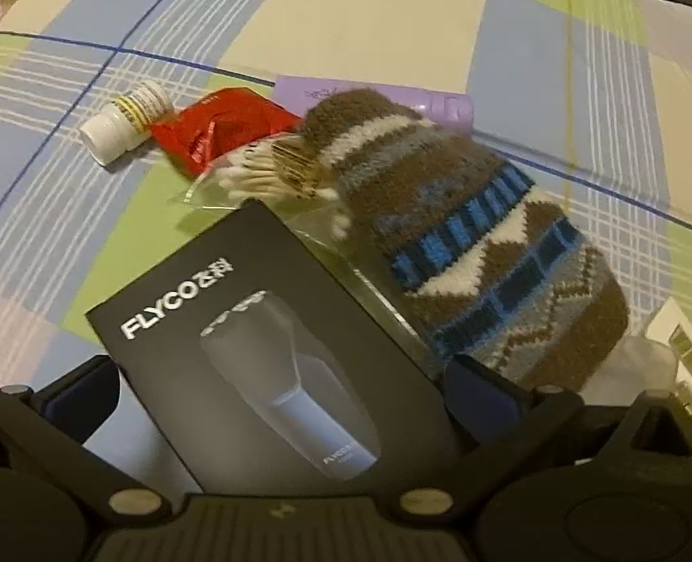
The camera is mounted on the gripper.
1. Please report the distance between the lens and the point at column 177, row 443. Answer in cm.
The point at column 177, row 443 sits about 14.2 cm away.
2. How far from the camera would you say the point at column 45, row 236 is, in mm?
213 mm, roughly.
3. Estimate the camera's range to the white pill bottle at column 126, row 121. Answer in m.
Around 0.221 m.
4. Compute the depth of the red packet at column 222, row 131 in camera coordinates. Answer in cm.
I'd say 21.7 cm.
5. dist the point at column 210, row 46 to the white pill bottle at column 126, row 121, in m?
About 0.090 m.
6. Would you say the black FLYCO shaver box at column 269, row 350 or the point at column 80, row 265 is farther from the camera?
The point at column 80, row 265.
